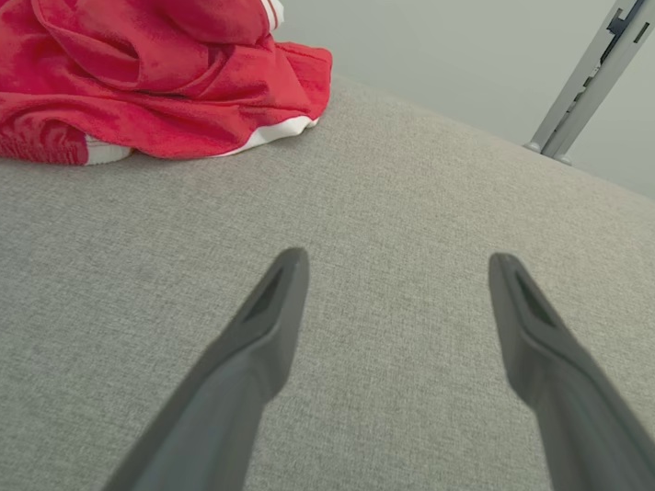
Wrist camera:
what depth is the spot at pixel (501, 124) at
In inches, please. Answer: The range from the camera to the spot at pixel (501, 124) is 32.5 in.
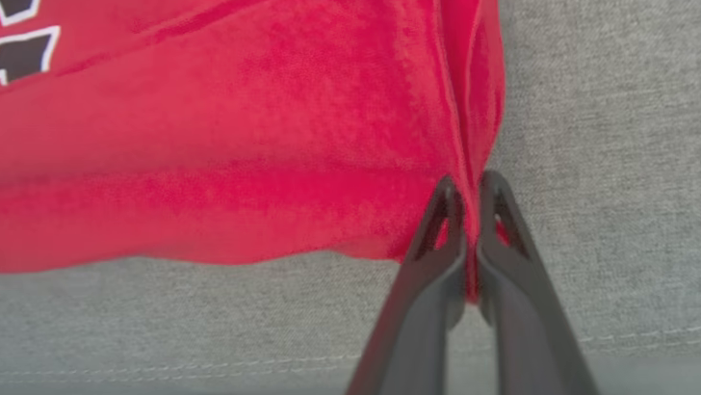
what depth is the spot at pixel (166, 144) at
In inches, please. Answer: The range from the camera to the spot at pixel (166, 144) is 5.9 in.
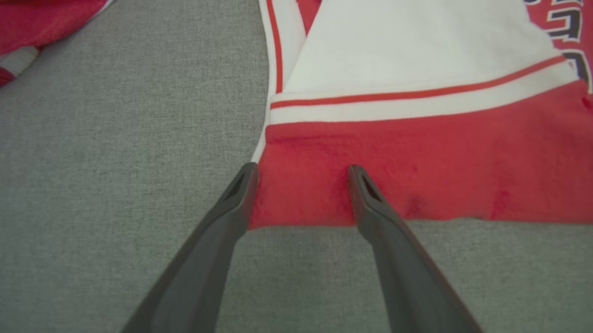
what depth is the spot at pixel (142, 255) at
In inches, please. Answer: The range from the camera to the spot at pixel (142, 255) is 4.5 in.
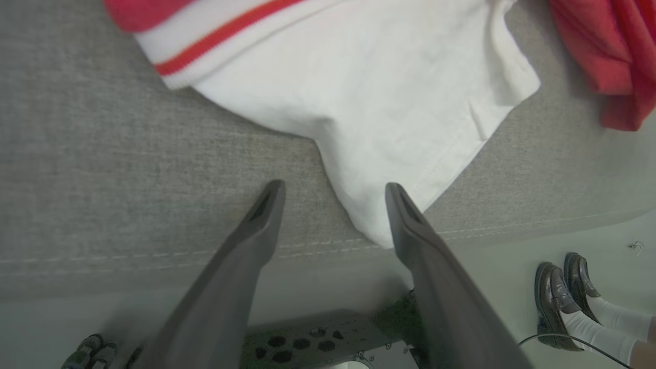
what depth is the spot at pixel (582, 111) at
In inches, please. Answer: The range from the camera to the spot at pixel (582, 111) is 6.9 in.
